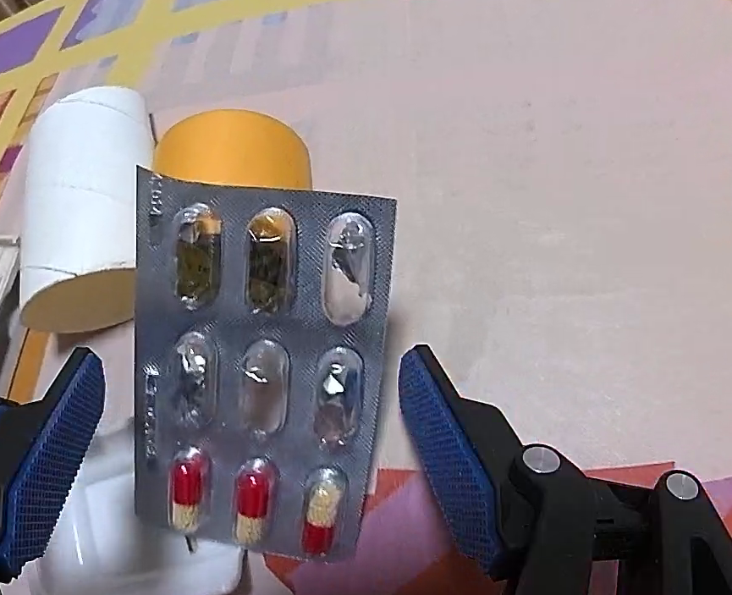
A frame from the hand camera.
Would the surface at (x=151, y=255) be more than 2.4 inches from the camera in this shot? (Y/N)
Y
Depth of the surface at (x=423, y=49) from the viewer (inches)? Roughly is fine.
7 inches
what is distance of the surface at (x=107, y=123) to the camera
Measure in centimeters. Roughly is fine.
17 centimeters
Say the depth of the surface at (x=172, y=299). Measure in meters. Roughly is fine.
0.11 meters
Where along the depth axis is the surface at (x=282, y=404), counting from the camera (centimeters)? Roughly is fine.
11 centimeters
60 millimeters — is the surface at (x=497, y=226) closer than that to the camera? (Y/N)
N
